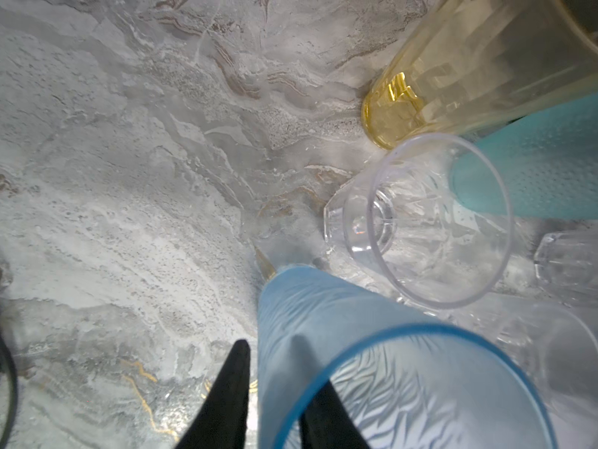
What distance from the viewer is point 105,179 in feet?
0.559

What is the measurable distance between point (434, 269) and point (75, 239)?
0.946 ft

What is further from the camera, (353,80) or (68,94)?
(353,80)

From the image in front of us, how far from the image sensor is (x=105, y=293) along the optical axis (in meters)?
0.170

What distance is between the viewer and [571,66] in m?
0.103

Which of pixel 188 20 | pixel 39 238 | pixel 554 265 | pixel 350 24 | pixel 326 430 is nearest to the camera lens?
pixel 326 430

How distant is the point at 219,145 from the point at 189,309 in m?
0.120

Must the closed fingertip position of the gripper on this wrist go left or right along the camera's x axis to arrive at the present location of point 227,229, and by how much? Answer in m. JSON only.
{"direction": "left", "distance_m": 0.047}

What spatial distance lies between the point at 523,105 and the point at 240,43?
0.628 feet

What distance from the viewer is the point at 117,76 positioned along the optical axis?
17.3 cm

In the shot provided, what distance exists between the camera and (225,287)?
0.191 m

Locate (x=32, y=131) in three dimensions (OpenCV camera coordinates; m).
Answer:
(-0.191, -0.062, 0.158)

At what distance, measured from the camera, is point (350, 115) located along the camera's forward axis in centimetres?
22.1

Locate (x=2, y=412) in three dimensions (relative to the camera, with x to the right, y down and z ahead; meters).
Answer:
(-0.196, 0.116, 0.152)

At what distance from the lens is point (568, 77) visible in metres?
0.107

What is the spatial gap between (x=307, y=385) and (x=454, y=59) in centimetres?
15.6

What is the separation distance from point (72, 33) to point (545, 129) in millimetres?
333

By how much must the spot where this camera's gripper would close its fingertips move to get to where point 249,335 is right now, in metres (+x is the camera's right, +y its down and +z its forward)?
(-0.030, 0.034, 0.097)

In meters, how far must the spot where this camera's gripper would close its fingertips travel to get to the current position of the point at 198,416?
0.039

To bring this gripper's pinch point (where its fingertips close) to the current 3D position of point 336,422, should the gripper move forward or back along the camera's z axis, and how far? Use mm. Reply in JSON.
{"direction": "back", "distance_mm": 35}

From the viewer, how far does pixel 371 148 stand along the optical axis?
225mm

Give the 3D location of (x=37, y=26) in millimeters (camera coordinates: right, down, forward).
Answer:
(-193, -136, 159)

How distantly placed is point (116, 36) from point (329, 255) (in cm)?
23.2

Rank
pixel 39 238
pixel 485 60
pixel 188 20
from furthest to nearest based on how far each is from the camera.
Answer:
pixel 188 20 > pixel 39 238 > pixel 485 60

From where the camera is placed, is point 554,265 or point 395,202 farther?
point 554,265

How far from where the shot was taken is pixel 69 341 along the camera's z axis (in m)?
0.163

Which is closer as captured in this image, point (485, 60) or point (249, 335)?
point (485, 60)
